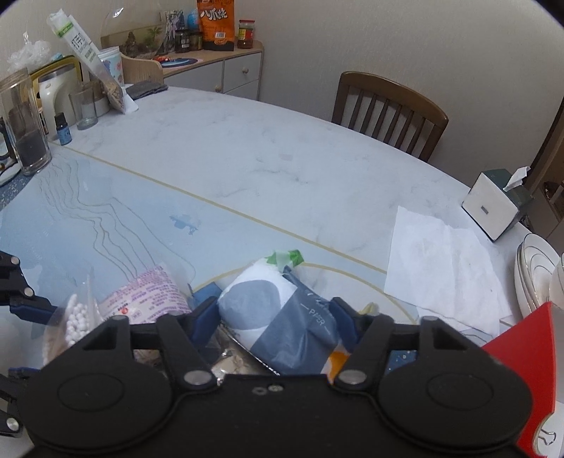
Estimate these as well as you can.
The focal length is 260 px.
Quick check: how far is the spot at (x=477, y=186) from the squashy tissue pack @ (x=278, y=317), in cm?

37.6 cm

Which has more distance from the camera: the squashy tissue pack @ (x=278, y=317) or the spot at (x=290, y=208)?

The spot at (x=290, y=208)

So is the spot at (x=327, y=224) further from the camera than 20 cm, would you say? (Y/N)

Y

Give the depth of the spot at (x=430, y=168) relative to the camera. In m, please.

0.412 m

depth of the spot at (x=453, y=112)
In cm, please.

77.6 cm

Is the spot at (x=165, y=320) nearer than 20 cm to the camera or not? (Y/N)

Y

